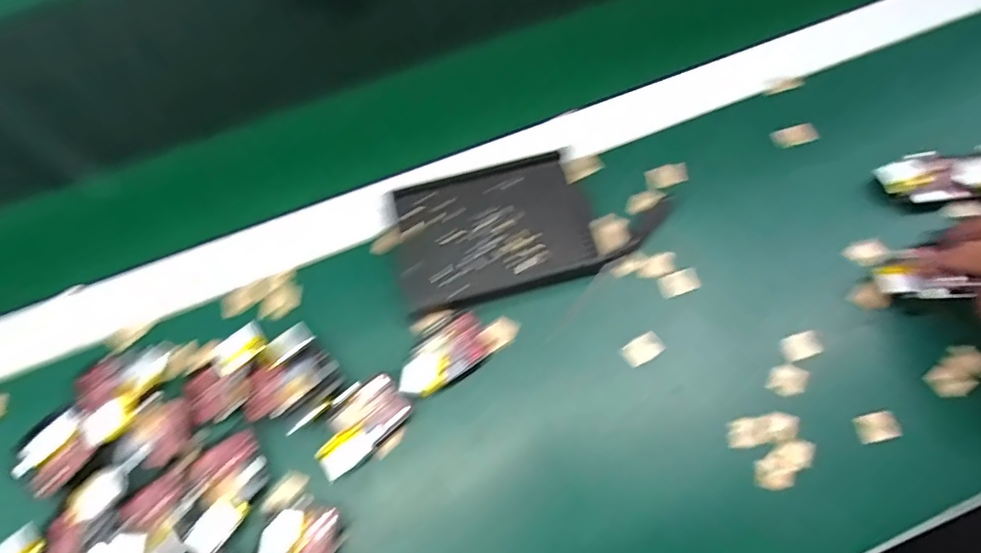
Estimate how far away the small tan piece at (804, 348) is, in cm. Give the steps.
Edges: (781, 353), (819, 339)
Actual size ≈ 2.5 cm
Apparent size = sqrt((819 - 781)^2 + (353 - 339)^2) = 40 px
Focal length ≈ 540 px
Distance = focal length * actual size / apparent size = 540 * 2.5 / 40 = 33.8 cm
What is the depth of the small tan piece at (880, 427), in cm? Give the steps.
Edges: (856, 433), (898, 422)
Actual size ≈ 2.7 cm
Apparent size = sqrt((898 - 856)^2 + (433 - 422)^2) = 43 px
Distance = focal length * actual size / apparent size = 540 * 2.7 / 43 = 33.9 cm
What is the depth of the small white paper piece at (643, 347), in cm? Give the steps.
Edges: (625, 361), (659, 338)
Actual size ≈ 2.6 cm
Apparent size = sqrt((659 - 625)^2 + (361 - 338)^2) = 41 px
Distance = focal length * actual size / apparent size = 540 * 2.6 / 41 = 34.2 cm
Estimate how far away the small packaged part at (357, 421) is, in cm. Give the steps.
Edges: (320, 465), (398, 388)
Actual size ≈ 6.6 cm
Apparent size = sqrt((398 - 320)^2 + (465 - 388)^2) = 110 px
Distance = focal length * actual size / apparent size = 540 * 6.6 / 110 = 32.4 cm
